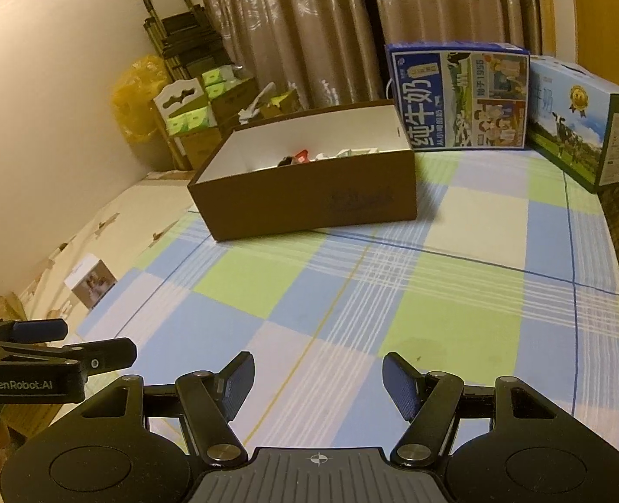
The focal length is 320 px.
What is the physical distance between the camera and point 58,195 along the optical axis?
137.3cm

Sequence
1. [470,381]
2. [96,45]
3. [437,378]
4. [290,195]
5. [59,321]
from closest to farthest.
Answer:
[437,378] < [59,321] < [470,381] < [290,195] < [96,45]

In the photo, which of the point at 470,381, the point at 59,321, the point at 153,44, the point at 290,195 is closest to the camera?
the point at 59,321

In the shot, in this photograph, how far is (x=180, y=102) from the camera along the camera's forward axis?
1.535 metres

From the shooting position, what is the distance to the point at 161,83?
1455 mm

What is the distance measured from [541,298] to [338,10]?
5.389 ft

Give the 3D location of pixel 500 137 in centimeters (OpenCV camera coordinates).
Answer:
(39.5, -24.7, 56.5)

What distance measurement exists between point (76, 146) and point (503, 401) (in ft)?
6.498

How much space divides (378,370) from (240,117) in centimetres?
130.6

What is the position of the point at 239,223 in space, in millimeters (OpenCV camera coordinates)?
(-113, -46, 518)

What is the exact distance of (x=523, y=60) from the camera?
0.438 meters

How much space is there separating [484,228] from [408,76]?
0.317 metres

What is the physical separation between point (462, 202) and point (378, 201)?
150 mm

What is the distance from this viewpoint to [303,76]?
1775mm

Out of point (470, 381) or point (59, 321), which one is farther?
point (470, 381)

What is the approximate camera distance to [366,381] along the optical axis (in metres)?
0.305

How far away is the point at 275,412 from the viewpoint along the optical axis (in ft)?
0.980

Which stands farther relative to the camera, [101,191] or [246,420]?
[101,191]

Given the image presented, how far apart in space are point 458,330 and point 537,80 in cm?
54.2

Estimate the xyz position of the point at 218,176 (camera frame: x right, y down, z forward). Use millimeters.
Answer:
(-169, -142, 579)

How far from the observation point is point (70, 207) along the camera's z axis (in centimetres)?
145.5

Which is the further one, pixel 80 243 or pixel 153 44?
pixel 153 44

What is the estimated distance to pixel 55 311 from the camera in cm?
102.9
